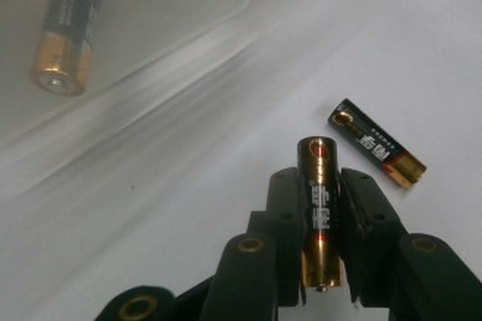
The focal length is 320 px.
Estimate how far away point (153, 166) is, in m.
0.13
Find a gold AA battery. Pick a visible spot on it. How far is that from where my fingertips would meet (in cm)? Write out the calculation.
Where the fingertips would meet: pixel (315, 197), depth: about 11.4 cm
Gold AA battery: pixel (317, 166), depth: about 9.7 cm
Ahead = object depth - fingertip depth = 9.7 - 11.4 = -1.7 cm
Right of the fingertips: about -0.1 cm
Down from the fingertips: about -1.0 cm
Distance = sqrt(ahead^2 + right^2 + down^2) = sqrt((-1.7)^2 + (-0.1)^2 + (-1.0)^2) = 2.0 cm
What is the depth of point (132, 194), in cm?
12.2
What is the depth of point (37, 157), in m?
0.12
